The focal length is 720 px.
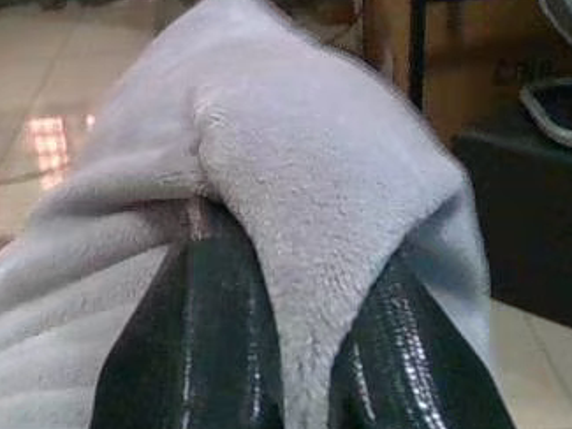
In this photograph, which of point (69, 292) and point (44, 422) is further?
point (69, 292)

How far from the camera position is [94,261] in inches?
4.77

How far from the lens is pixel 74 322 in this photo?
11.1 cm

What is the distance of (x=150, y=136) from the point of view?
0.126 meters

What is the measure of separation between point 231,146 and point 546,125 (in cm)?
103.8

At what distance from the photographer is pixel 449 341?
0.068m

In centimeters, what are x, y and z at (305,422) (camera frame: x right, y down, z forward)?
(0.1, 1.8, 6.4)

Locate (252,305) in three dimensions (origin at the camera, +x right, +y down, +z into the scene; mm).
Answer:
(-3, 8, 68)

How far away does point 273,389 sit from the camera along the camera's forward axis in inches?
2.47

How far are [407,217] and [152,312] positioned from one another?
0.030 metres

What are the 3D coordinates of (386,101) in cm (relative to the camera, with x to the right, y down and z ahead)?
(1.5, -1.7, 11.1)

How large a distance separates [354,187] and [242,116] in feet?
0.072

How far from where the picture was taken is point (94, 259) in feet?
0.398

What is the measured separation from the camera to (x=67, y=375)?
0.099 meters

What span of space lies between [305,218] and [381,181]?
0.013 metres

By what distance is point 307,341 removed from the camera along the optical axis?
0.218 ft

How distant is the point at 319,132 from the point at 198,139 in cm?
2.0

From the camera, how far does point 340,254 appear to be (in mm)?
72
